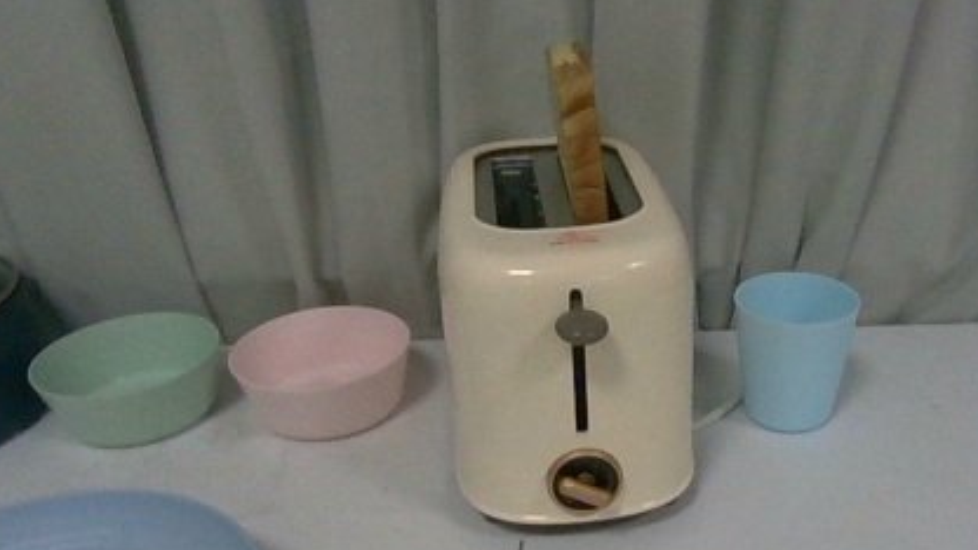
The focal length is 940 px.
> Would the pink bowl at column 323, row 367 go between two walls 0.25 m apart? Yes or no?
Yes.
